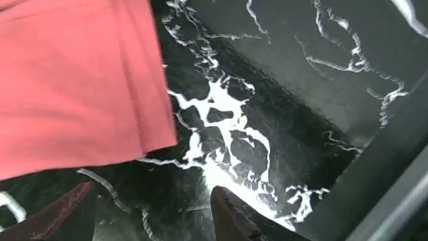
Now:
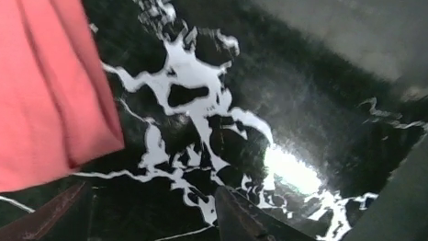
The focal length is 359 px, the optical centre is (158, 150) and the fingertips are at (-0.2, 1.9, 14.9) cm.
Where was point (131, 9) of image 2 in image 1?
[190, 57]
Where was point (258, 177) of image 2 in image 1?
[258, 173]
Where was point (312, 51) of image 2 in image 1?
[298, 98]
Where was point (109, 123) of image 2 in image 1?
[168, 127]
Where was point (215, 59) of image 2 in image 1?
[239, 95]
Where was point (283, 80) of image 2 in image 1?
[279, 113]
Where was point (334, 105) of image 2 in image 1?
[308, 132]
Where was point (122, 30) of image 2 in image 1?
[183, 70]
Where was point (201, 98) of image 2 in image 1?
[228, 119]
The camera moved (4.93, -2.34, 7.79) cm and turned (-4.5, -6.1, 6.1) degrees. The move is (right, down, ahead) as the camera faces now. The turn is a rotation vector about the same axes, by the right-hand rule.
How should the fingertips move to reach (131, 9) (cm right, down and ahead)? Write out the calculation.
Same point in image 1: (190, 57)
Lens distortion: small
Corrected for the turn = (190, 57) rotated by (4.5, 6.1, -6.1) degrees = (218, 20)
Shift in x = 218 − 131 = 87 px
Pixels from centre = 218 − 158 = 60 px
Depth = (focal length × move right − pixels from centre × move ahead) ÷ shift = (359 × 4.93 − 60 × 7.79) ÷ 87 = (1769.87 − 467.4) ÷ 87 = 1302.47 ÷ 87 = 15.0 cm
Right of the camera = (x − centre x) × depth ÷ focal length = (131 − 158) × 15.0 ÷ 359 = -1.1 cm
Down from the camera = (y − centre y) × depth ÷ focal length = (9 − 150) × 15.0 ÷ 359 = -5.9 cm
From the fingertips = (right, down, depth) − fingertips = (-1.1, -5.9, 15.0) − (-0.2, 1.9, 14.9) = (-0.9, -7.8, 0.1) cm
Between the fingers? no
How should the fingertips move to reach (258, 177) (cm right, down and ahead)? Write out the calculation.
Same point in image 1: (258, 173)
Lens distortion: small
Corrected for the turn = (258, 173) rotated by (4.5, 6.1, -6.1) degrees = (301, 132)
Shift in y = 132 − 177 = -45 px
Pixels from centre = 132 − 150 = -18 px
Depth = (focal length × move down − pixels from centre × move ahead) ÷ shift = (359 × (-2.34) − (-18) × 7.79) ÷ (-45) = (-840.06 − (-140.22)) ÷ (-45) = -699.84 ÷ (-45) = 15.6 cm
Right of the camera = (x − centre x) × depth ÷ focal length = (258 − 158) × 15.6 ÷ 359 = 4.3 cm
Down from the camera = (y − centre y) × depth ÷ focal length = (177 − 150) × 15.6 ÷ 359 = 1.2 cm
From the fingertips = (right, down, depth) − fingertips = (4.3, 1.2, 15.6) − (-0.2, 1.9, 14.9) = (4.5, -0.7, 0.7) cm
Between the fingers? maybe
